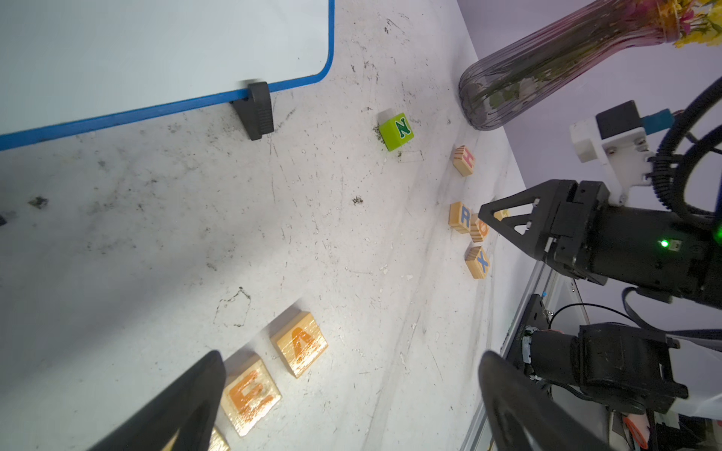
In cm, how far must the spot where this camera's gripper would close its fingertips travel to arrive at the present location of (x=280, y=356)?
10.8

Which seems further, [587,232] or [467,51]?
[467,51]

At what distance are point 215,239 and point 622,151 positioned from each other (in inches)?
13.83

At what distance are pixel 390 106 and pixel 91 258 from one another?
0.29 m

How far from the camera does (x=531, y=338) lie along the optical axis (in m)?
0.39

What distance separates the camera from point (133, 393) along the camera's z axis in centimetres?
13.5

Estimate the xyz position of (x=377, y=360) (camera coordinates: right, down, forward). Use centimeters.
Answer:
(2.1, 11.9, 23.3)

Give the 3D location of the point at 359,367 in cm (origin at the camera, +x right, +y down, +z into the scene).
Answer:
(0.4, 11.8, 22.1)

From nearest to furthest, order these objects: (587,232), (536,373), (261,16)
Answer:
(261,16), (587,232), (536,373)

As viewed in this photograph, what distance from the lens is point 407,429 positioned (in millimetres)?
240

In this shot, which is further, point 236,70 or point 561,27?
point 561,27

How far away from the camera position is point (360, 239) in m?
0.24

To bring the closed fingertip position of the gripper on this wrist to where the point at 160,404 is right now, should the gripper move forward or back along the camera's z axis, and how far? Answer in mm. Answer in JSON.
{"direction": "back", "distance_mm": 27}

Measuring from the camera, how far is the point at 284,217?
0.662 feet

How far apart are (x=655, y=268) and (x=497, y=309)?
8.32 inches

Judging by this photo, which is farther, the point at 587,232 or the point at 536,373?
the point at 536,373

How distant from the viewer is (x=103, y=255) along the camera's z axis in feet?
0.45

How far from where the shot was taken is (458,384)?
0.29m

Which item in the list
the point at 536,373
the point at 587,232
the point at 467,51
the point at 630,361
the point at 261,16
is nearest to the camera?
the point at 261,16

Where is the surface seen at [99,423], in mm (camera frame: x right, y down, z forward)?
(-128, 95, 126)

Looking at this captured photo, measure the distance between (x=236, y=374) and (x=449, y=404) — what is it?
237 millimetres

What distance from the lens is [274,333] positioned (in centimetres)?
18.3

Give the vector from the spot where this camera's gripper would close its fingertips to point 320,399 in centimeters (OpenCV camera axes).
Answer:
(-2.7, 7.8, 10.0)

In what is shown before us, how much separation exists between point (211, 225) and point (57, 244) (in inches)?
2.72

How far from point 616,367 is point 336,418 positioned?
0.35 metres

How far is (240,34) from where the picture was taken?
0.15 meters

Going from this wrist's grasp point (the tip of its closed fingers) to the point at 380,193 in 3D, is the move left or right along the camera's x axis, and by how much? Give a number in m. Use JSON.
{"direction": "right", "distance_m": 0.026}
